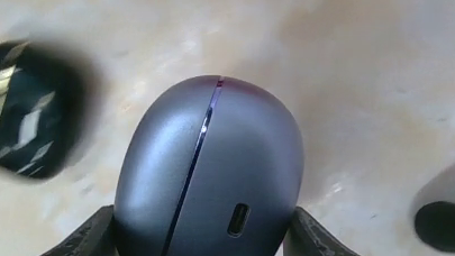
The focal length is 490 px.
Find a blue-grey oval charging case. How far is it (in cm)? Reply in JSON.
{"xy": [208, 188], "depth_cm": 12.0}
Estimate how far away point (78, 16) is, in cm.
19.6
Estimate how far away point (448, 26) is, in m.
0.182
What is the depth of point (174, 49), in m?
0.195
